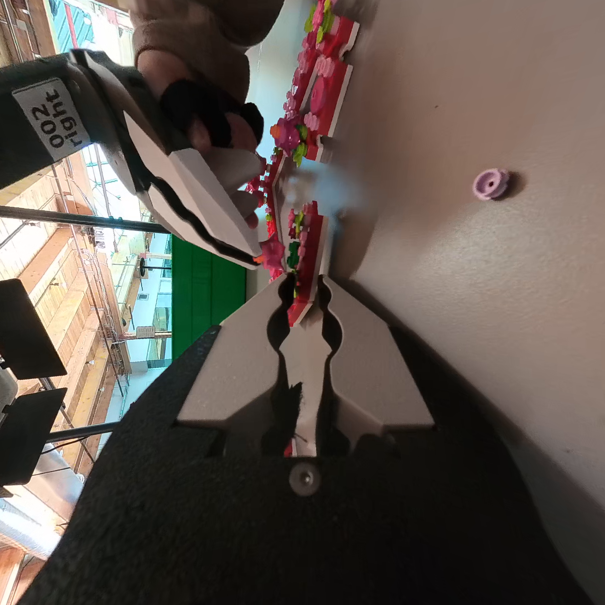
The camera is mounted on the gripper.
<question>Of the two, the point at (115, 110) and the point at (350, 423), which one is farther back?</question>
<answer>The point at (115, 110)</answer>
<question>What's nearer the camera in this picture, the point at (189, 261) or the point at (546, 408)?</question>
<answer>The point at (546, 408)</answer>
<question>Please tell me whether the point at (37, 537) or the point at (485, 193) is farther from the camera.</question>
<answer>The point at (37, 537)</answer>
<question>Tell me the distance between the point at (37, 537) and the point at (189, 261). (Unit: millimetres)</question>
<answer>5159 mm</answer>
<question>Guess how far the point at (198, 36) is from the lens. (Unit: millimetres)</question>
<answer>174 mm</answer>
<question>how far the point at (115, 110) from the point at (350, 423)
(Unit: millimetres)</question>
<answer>198 mm</answer>
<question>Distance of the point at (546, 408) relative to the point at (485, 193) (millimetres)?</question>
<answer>54 mm</answer>
